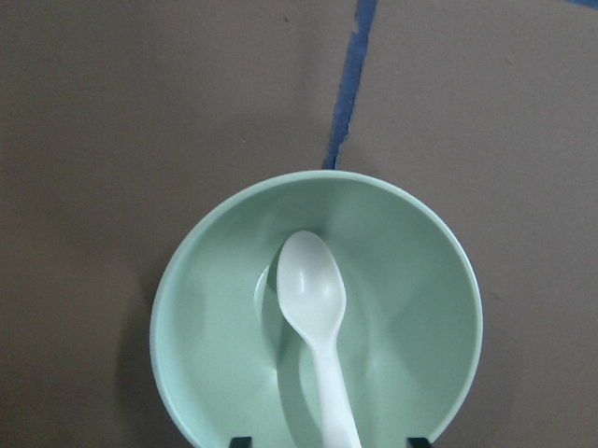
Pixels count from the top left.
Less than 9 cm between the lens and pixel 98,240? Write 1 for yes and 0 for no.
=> 0
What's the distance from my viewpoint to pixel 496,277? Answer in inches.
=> It's about 9.5 in away.
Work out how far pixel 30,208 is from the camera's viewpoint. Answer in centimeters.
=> That's 21.0 cm.
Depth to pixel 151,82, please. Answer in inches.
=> Roughly 8.2 in from the viewpoint.
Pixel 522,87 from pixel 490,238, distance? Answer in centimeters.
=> Close to 8.2 cm.
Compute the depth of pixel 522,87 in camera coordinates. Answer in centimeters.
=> That's 22.8 cm.
